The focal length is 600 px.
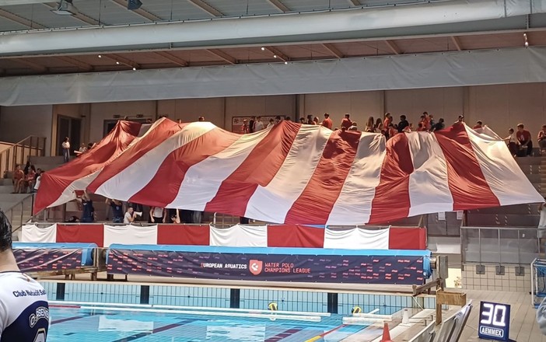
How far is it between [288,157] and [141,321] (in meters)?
3.96

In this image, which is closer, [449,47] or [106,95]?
[106,95]

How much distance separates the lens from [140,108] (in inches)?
926

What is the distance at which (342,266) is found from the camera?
11062mm

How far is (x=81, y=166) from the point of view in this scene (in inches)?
449

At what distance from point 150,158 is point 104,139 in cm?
161

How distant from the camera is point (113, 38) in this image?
11.5 meters

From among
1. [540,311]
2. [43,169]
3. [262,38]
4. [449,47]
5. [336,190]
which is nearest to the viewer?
[540,311]

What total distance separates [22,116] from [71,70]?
3304 millimetres

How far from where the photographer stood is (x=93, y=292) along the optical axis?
487 inches

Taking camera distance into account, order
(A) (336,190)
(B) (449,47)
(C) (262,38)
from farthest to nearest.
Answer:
(B) (449,47), (C) (262,38), (A) (336,190)

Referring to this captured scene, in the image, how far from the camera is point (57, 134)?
2328 centimetres

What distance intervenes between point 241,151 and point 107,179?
8.37ft

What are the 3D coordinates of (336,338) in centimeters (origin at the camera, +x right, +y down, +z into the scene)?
(86, 228, 810)

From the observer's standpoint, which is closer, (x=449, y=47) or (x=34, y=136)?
(x=449, y=47)

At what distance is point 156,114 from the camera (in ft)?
76.6

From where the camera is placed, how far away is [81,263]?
1234 centimetres

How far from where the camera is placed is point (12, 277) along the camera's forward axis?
1.67 meters

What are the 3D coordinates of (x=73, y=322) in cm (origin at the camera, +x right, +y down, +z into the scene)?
(-313, 239, 937)

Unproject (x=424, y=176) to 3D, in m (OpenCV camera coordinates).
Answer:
(2.51, 0.10, 9.89)

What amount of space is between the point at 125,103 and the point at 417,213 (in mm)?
17055

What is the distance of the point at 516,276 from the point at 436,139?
12.2 ft
